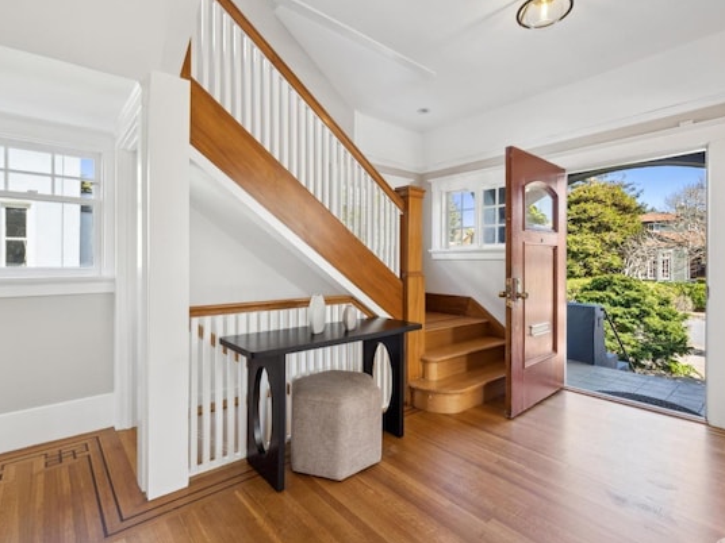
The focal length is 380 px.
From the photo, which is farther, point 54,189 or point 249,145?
point 54,189

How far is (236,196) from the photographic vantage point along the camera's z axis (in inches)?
86.5

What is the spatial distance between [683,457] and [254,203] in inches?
120

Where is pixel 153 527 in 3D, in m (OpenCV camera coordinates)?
(-0.94, 1.16, 1.75)

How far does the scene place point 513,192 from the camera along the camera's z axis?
114 inches

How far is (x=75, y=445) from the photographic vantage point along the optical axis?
257 centimetres

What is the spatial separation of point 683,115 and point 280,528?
3.87 meters

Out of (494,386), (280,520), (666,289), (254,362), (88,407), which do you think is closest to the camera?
(280,520)

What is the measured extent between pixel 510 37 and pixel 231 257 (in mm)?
2838

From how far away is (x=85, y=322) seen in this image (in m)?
2.80

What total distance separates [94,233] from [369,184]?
6.89 ft

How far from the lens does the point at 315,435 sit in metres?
2.14

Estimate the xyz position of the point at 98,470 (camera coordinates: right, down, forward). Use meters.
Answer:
(-1.53, 1.15, 2.25)

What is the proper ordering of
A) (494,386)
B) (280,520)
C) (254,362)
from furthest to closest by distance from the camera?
(494,386) > (254,362) > (280,520)

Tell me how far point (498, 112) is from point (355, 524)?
399 cm

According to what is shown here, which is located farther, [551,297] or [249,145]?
[551,297]

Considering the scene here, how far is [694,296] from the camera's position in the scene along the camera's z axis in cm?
550

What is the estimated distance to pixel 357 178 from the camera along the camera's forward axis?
111 inches

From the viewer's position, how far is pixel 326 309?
271cm

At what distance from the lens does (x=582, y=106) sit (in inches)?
135

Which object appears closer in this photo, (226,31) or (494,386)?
(226,31)

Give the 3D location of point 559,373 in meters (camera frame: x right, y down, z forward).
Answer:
(1.86, 0.96, 3.55)

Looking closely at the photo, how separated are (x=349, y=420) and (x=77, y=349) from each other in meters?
2.08
